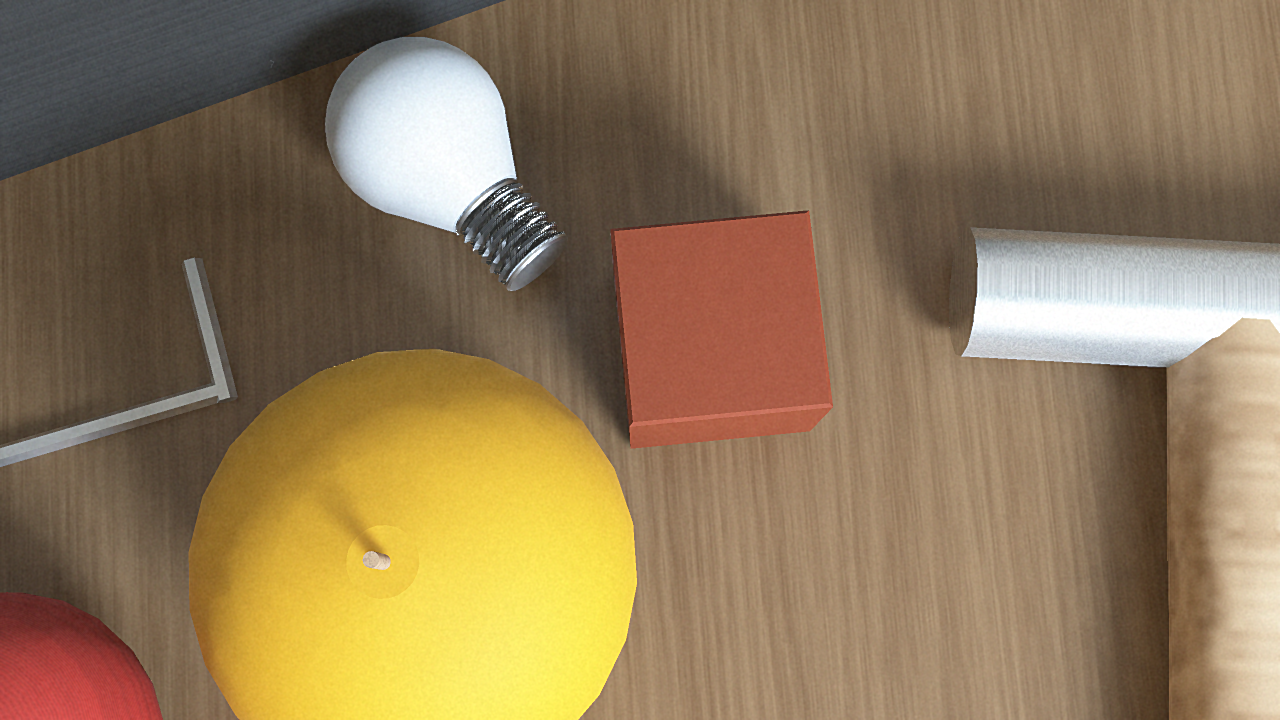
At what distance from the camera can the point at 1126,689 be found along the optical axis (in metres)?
0.296

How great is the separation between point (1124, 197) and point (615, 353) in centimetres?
11.6

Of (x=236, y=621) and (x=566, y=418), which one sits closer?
(x=236, y=621)

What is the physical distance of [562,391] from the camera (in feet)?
1.005

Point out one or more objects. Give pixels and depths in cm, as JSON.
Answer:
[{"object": "cube", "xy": [720, 329], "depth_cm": 27.0}]

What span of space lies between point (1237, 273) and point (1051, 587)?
0.242 ft

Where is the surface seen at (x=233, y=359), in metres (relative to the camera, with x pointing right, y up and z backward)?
(-0.087, 0.000, -0.307)

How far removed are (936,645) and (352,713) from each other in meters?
0.127

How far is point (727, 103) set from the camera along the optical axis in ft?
1.042

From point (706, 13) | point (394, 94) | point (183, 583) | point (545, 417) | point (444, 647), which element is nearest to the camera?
point (444, 647)

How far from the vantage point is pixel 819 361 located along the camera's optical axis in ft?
0.882

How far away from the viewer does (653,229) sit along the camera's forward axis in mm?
273

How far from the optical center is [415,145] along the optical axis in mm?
280

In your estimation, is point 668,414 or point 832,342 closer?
point 668,414

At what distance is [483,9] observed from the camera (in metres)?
0.321

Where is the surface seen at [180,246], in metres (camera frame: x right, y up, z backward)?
(-0.100, 0.025, -0.312)

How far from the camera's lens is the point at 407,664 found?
0.226 metres

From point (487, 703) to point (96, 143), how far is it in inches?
6.37
